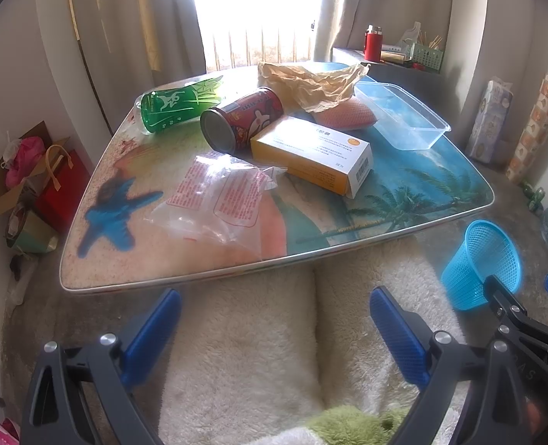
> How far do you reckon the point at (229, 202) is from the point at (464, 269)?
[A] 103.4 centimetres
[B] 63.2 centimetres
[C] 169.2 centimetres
B
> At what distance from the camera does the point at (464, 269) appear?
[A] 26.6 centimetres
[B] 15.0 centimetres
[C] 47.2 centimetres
C
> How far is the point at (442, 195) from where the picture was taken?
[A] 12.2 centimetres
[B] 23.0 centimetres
B
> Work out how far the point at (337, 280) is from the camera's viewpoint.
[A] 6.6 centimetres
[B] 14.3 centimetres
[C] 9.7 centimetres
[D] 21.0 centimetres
D
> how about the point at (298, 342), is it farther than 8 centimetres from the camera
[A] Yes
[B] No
A
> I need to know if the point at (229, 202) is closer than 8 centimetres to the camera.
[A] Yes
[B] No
B
